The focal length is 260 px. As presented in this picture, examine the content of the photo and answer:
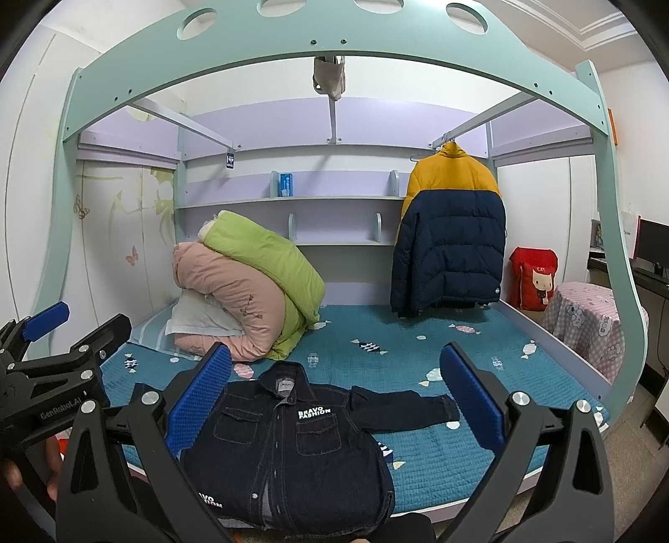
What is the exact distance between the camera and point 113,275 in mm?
821

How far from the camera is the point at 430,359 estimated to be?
915mm

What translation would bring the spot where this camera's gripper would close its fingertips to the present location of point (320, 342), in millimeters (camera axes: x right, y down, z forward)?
(-60, 261, 955)

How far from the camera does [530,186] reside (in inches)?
48.72

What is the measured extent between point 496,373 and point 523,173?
1.265 metres

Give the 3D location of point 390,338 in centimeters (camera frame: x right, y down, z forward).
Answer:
(24.8, 28.8, 109.1)

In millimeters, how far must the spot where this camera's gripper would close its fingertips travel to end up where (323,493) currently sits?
507

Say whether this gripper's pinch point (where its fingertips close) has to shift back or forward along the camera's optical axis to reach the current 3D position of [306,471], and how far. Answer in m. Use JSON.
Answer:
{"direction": "forward", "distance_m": 0.327}

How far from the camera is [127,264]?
0.918 meters

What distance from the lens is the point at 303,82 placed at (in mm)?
1136

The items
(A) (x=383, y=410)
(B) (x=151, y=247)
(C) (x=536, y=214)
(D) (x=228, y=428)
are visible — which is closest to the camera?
(D) (x=228, y=428)

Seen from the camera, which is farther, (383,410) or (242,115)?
(242,115)

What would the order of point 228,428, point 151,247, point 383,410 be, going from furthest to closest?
point 151,247 > point 383,410 > point 228,428

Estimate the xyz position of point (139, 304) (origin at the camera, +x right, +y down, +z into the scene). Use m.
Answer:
(-0.953, 0.153, 0.991)

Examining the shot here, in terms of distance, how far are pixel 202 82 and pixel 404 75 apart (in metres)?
1.231

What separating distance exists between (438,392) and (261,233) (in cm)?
92.7

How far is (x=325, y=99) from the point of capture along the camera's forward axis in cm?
115.6

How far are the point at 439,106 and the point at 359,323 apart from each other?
1.283 m

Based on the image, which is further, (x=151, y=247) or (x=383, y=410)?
(x=151, y=247)

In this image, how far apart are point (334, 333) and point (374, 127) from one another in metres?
1.072

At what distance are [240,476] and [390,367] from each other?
2.093ft

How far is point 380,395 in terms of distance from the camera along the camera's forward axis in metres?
0.715

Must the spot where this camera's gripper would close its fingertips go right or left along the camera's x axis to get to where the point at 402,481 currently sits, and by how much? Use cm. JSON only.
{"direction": "right", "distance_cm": 15.3}

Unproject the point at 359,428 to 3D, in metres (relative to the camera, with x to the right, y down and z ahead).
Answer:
(0.066, 0.399, 0.576)

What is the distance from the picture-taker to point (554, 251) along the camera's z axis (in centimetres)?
131.3

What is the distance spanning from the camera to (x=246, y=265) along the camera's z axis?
94.1cm
